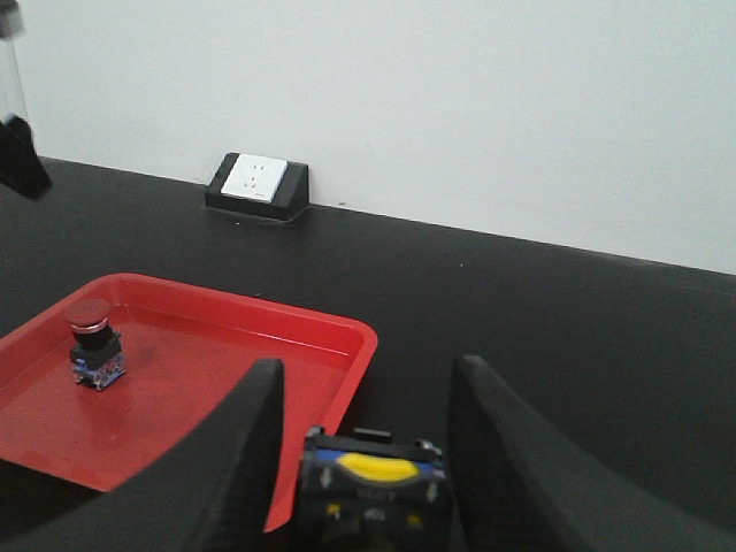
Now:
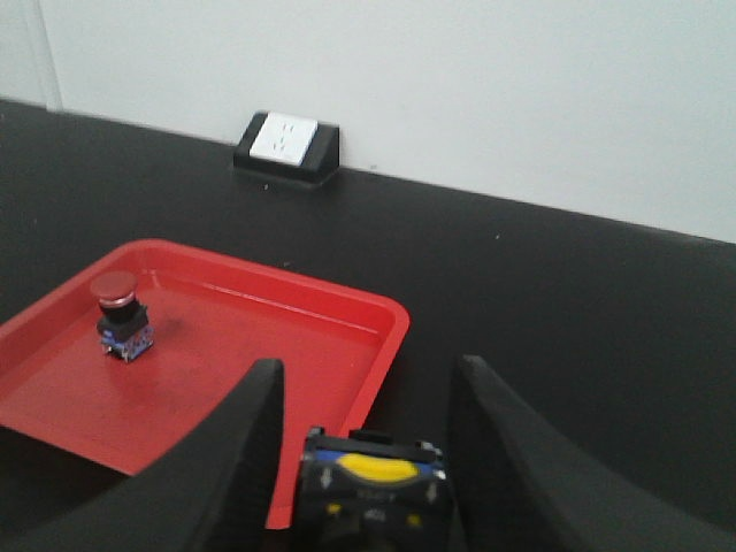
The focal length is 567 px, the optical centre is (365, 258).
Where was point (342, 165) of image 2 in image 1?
[311, 202]
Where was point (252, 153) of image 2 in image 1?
[224, 192]
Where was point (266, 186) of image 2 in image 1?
[237, 224]
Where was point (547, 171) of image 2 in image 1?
[506, 203]
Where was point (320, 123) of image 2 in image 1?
[289, 162]
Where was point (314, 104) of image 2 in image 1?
[284, 144]
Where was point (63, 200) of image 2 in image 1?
[36, 240]
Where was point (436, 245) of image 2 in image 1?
[403, 274]
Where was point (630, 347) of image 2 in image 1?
[588, 362]
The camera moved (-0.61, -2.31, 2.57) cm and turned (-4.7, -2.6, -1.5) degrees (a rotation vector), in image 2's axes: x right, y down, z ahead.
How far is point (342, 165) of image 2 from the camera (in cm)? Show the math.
Match in image 1: (311, 202)
Lens distortion: small
Corrected for the turn = (311, 202) rotated by (4.7, 2.6, 1.5) degrees = (339, 154)
Parallax in y = 154 − 165 = -11 px
Pixels from centre = 154 − 258 = -104 px
Depth = (focal length × move down − pixels from centre × move ahead) ÷ parallax = (567 × (-2.31) − (-104) × 2.57) ÷ (-11) = (-1309.77 − (-267.28)) ÷ (-11) = -1042.49 ÷ (-11) = 94.8 cm
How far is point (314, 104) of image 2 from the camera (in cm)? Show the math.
Match in image 1: (284, 144)
Lens distortion: small
Corrected for the turn = (284, 144) rotated by (4.7, 2.6, 1.5) degrees = (312, 94)
Parallax in y = 94 − 104 = -10 px
Pixels from centre = 94 − 258 = -164 px
Depth = (focal length × move down − pixels from centre × move ahead) ÷ parallax = (567 × (-2.31) − (-164) × 2.57) ÷ (-10) = (-1309.77 − (-421.48)) ÷ (-10) = -888.29 ÷ (-10) = 88.8 cm
